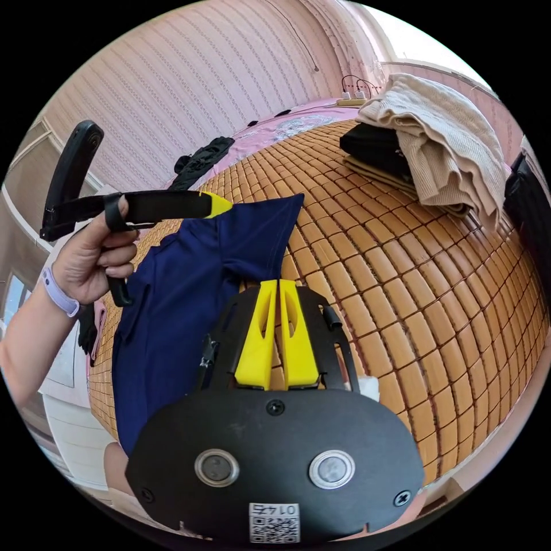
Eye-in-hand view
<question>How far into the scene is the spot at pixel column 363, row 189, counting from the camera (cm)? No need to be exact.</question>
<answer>About 18 centimeters from the camera.</answer>
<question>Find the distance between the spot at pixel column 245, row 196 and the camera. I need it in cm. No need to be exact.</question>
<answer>Close to 29 centimeters.</answer>
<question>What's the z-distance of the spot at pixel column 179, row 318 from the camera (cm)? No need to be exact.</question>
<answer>It's 21 centimeters away.</answer>
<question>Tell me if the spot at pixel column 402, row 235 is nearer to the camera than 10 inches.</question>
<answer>yes</answer>
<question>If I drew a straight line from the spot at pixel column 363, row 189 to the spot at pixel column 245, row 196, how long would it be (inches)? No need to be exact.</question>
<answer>Just about 8 inches.</answer>
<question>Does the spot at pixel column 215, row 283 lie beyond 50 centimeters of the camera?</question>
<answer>no</answer>
